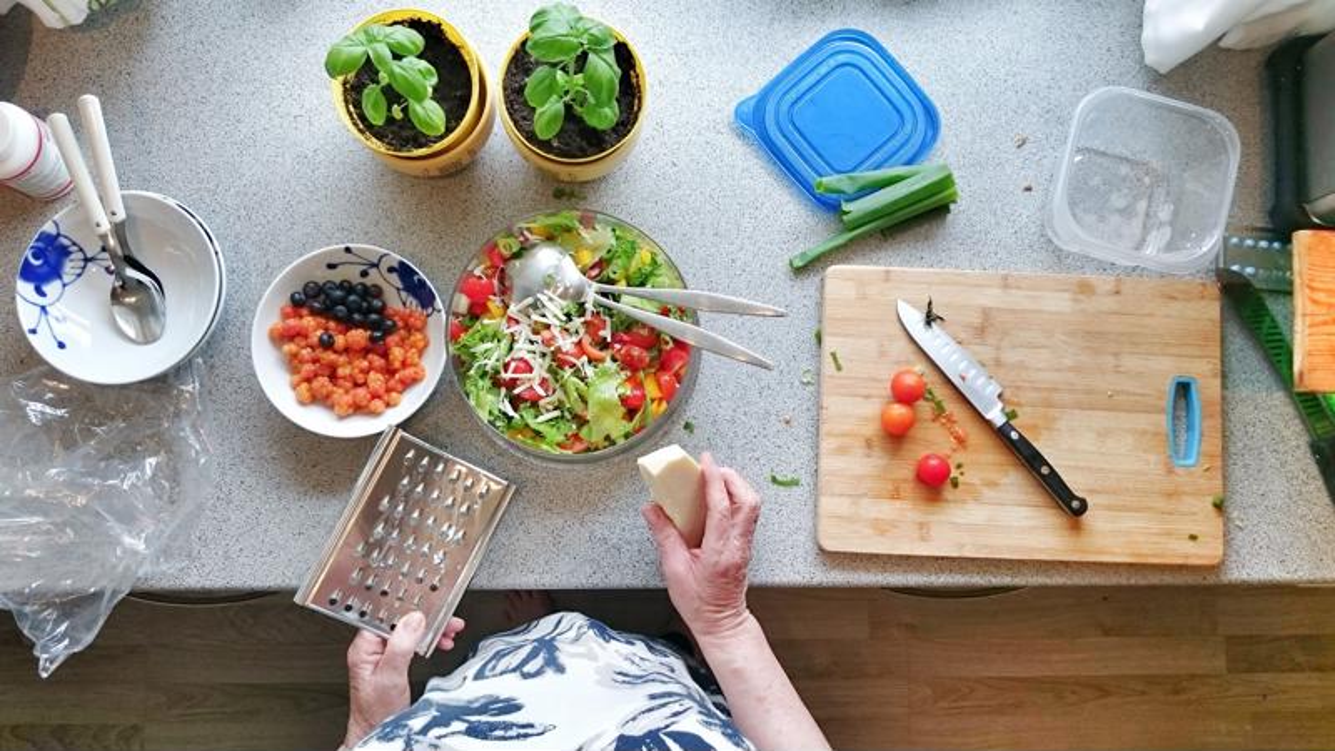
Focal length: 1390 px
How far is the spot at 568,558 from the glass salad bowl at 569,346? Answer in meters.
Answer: 0.19 m.
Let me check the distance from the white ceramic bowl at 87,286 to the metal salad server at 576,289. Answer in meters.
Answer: 0.44 m.
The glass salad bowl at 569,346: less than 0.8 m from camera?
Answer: No.
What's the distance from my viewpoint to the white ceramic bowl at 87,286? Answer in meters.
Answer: 1.25 m.
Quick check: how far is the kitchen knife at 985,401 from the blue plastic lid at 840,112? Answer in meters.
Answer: 0.31 m.
